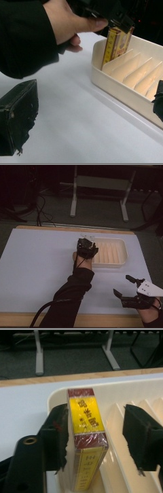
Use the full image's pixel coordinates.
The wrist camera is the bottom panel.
Looking at the yellow-and-red box at (87, 434), how wide is it? Round it. Don't use digits.
=> Two centimetres.
I'd like the distance from the camera to the yellow-and-red box at (87, 434). Round it. Don't use digits.
=> Ten centimetres.
how long the yellow-and-red box at (87, 434) in real life
Round it. Don't use digits.
=> Eight centimetres.
